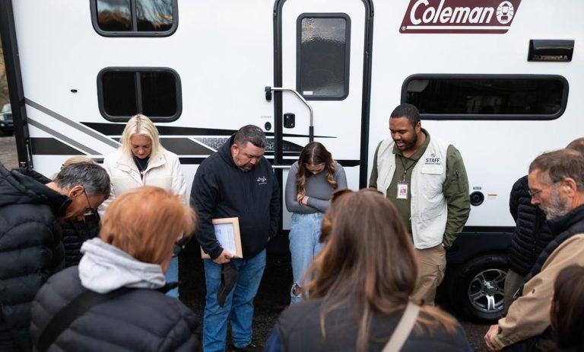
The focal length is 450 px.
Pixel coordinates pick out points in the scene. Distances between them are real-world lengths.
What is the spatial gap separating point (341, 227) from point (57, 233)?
1393 mm

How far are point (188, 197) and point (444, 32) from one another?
2.37m

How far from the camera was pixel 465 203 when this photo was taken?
3.15m

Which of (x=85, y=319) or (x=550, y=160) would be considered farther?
(x=550, y=160)

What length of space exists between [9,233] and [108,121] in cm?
190

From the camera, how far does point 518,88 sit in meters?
3.52

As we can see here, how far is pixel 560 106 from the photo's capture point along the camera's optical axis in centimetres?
354

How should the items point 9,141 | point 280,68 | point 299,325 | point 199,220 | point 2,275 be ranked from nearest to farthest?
point 299,325
point 2,275
point 199,220
point 280,68
point 9,141

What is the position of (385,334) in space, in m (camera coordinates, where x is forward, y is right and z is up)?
(1.22, 0.26, -0.43)

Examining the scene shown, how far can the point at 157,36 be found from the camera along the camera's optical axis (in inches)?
136

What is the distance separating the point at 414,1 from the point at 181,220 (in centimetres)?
272

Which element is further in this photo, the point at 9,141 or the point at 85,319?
the point at 9,141

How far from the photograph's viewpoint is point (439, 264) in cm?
326

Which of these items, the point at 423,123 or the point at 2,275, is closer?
the point at 2,275

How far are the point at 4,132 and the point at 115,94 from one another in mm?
13871

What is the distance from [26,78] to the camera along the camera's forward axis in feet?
11.4

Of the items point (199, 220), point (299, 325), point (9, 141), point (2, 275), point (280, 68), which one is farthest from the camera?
point (9, 141)

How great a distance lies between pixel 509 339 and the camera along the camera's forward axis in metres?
2.09

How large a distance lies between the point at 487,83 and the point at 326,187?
1523 mm

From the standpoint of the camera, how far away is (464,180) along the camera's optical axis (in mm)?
3135

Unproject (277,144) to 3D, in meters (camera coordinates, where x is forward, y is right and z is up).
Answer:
(3.62, -0.12, 0.25)

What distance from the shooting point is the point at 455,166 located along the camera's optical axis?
10.2 feet

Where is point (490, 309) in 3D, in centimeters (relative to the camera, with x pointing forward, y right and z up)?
(390, 173, -116)
